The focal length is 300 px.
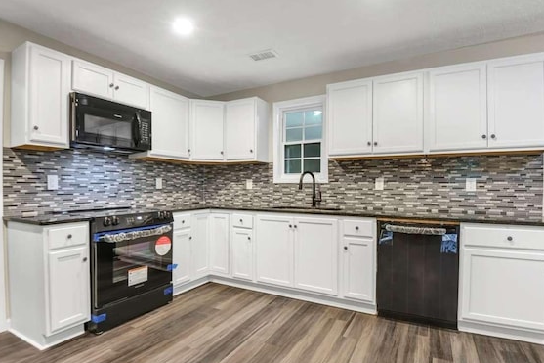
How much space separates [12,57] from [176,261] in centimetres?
219

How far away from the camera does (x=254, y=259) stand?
10.6 feet

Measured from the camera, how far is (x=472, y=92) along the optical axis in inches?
101

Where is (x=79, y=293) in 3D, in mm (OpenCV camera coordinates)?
(-1452, 841, 2195)

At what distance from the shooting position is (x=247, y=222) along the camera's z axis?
10.7 feet

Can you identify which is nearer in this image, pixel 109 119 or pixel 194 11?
pixel 194 11

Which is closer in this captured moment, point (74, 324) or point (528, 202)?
point (74, 324)

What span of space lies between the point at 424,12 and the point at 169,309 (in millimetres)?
3247

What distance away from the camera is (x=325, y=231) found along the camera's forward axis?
9.33 feet

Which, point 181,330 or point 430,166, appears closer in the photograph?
point 181,330

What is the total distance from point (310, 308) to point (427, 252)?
1163 mm

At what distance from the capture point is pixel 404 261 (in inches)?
98.3

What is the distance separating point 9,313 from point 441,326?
348 cm

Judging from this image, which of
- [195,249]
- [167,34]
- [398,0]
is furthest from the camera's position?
[195,249]

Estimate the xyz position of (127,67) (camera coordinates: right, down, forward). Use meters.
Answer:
(-1.58, -1.25, 3.28)

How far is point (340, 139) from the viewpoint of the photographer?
3.07 m

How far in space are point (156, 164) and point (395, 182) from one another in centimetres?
273

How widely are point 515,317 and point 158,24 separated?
3.53 metres

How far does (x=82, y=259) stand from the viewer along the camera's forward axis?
2219mm

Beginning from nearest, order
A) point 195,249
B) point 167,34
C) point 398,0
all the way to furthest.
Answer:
point 398,0, point 167,34, point 195,249

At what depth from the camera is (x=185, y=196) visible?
13.1ft

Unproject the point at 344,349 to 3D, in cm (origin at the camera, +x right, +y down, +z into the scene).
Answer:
(51, 119, 207)

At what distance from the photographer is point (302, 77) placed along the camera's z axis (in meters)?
3.60
